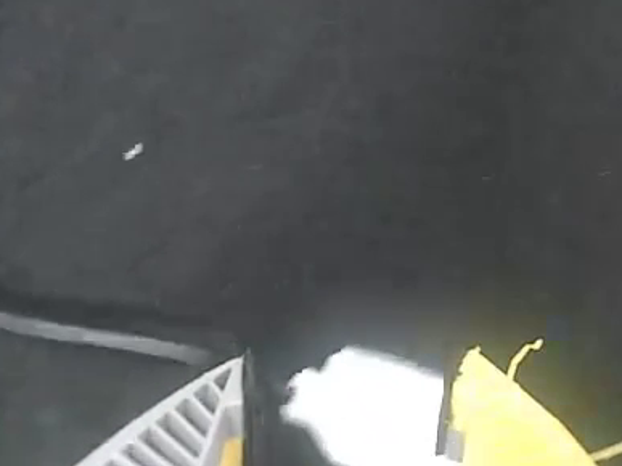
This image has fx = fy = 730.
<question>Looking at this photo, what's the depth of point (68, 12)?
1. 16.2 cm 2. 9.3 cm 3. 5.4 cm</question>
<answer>1</answer>
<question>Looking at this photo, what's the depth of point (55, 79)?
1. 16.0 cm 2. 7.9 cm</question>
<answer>1</answer>
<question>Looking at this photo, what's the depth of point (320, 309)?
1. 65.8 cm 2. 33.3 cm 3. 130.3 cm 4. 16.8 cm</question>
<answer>4</answer>
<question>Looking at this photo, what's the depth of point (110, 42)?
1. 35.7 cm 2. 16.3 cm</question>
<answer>2</answer>
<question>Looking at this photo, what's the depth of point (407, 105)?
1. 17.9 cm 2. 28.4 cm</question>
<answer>1</answer>
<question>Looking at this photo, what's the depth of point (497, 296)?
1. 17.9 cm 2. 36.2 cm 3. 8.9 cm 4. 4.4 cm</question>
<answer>1</answer>
